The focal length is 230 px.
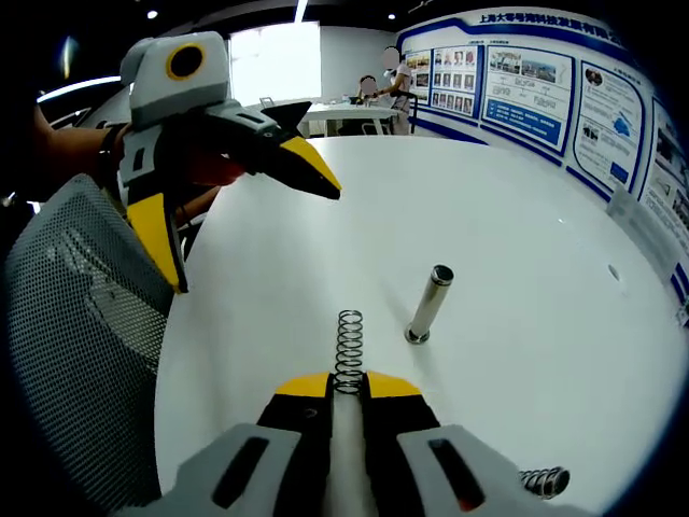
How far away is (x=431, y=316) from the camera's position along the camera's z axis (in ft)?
0.385

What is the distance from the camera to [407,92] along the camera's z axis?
185.8cm

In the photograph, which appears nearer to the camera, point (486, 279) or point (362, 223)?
point (486, 279)

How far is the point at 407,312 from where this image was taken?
15.4 cm

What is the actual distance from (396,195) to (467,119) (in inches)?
118.88

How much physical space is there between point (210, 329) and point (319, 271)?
0.323 feet

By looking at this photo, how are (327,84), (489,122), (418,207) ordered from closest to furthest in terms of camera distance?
(418,207) < (489,122) < (327,84)

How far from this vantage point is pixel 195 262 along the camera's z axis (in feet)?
0.641

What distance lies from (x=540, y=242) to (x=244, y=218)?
38.4 cm

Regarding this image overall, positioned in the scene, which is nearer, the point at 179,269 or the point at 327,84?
the point at 179,269

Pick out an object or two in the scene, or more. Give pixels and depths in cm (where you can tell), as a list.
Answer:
- pin (430, 305): 11.1 cm
- spring (350, 345): 13.6 cm
- mesh chair (75, 324)

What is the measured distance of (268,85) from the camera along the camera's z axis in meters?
2.999

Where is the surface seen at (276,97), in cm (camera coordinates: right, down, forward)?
(-135.0, -313.9, 320.5)

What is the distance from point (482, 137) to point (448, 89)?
99.5cm

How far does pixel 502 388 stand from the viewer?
105 mm

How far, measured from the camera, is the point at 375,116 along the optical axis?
1.734 meters

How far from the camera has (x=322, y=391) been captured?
89 millimetres

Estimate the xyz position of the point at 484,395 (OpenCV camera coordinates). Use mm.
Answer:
(83, 79, 104)
